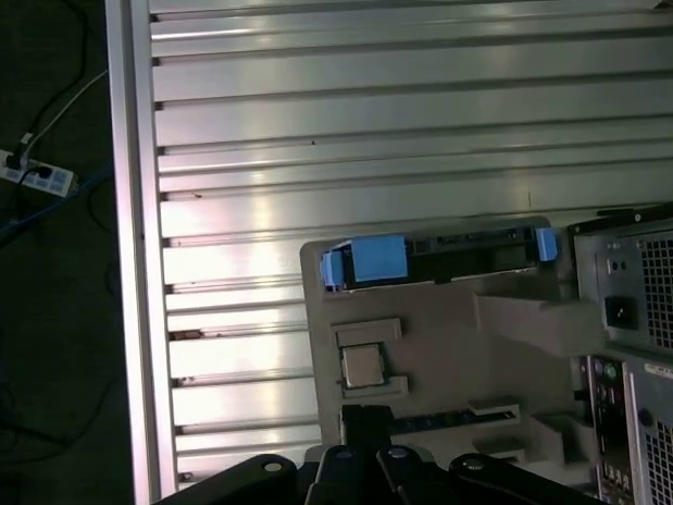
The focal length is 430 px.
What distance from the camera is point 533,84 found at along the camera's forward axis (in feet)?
1.268

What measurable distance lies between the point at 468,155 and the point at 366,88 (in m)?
0.107

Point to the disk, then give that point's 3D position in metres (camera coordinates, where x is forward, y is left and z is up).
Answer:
(425,257), at (0.217, -0.045, -0.003)

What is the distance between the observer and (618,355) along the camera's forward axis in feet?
1.061

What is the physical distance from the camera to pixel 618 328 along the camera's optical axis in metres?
0.341

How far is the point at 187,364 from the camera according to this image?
14.33 inches

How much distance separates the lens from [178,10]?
0.382m

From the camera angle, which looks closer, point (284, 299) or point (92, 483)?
point (284, 299)

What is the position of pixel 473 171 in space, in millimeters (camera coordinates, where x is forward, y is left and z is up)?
(381, -121, 71)

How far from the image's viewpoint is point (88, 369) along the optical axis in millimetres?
1163

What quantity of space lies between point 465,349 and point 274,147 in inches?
9.41

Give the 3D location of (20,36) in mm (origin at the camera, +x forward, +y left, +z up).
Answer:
(1219, 898, 613)

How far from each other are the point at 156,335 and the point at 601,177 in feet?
1.358

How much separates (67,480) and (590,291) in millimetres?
1362

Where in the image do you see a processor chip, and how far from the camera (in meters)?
[362,366], 0.350 meters

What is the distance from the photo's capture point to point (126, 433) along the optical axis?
1162 millimetres

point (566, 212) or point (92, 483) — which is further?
point (92, 483)

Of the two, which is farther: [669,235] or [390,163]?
[390,163]

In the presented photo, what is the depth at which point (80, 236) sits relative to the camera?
1182mm
